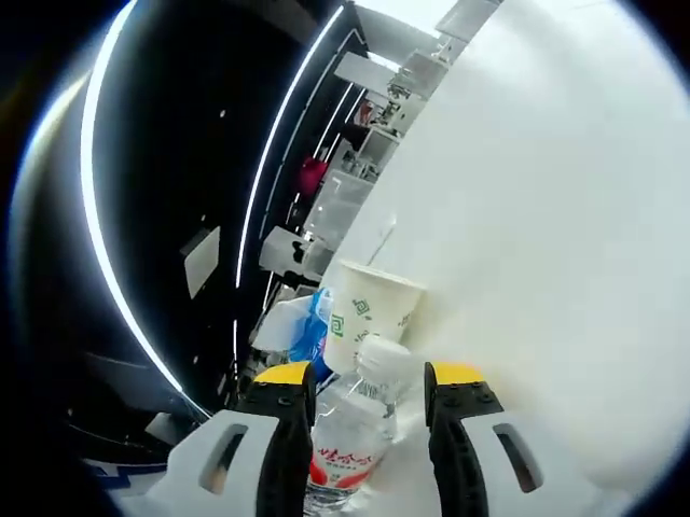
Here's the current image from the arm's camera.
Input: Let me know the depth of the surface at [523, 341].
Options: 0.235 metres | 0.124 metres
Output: 0.124 metres
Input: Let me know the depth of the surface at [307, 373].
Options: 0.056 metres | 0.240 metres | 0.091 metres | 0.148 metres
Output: 0.091 metres
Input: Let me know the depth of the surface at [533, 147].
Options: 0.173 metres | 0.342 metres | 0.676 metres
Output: 0.173 metres
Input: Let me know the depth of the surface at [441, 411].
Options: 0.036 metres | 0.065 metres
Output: 0.065 metres
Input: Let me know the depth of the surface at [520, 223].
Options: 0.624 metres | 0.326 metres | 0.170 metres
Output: 0.170 metres
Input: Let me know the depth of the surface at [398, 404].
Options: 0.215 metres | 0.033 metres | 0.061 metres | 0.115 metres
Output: 0.215 metres
